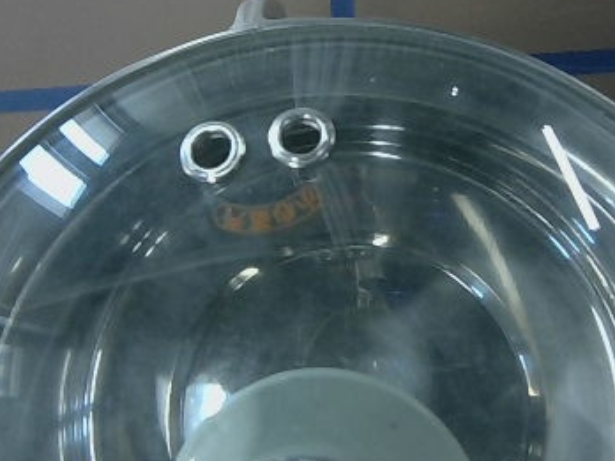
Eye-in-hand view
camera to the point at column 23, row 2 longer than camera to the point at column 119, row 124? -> yes
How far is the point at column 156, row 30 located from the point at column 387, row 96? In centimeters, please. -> 16.9
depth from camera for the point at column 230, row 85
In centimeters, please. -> 21.9
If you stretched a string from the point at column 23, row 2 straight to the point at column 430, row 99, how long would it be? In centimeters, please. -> 22.4
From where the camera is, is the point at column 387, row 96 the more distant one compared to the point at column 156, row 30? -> no
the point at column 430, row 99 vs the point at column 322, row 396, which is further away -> point at column 430, row 99
